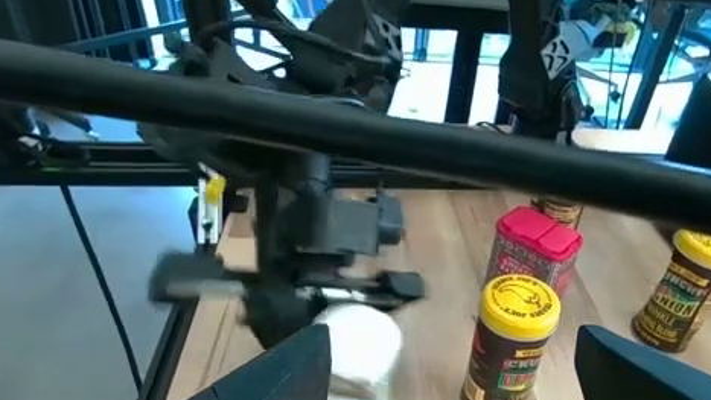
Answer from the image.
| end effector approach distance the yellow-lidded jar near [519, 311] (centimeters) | 17 |
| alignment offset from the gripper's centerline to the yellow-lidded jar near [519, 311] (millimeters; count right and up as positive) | 58, -78 |
